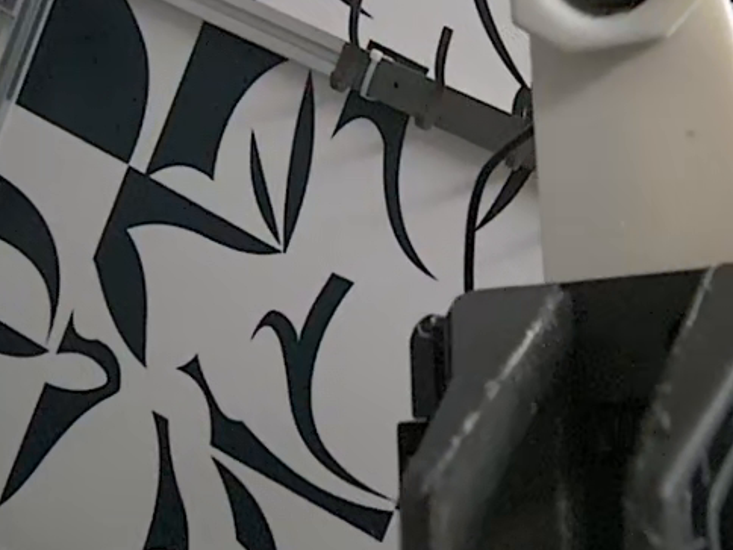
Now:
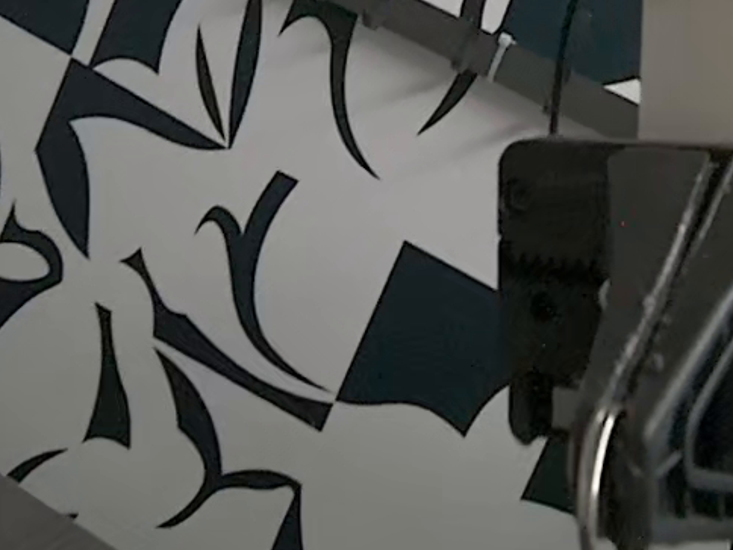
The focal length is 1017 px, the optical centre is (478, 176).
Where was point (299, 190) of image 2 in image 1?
[354, 291]
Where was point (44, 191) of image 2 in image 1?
[102, 300]
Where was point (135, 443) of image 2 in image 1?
out of view
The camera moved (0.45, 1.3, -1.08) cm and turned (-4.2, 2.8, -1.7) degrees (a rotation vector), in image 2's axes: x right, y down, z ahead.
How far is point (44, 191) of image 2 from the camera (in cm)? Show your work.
Same point in image 1: (102, 300)
Lens distortion: small, but non-square pixels can throw off triangulation
Depth ≈ 87.0 cm
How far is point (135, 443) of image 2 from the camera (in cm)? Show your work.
Same point in image 1: out of view, so can't triangulate
Depth ≈ 85.3 cm
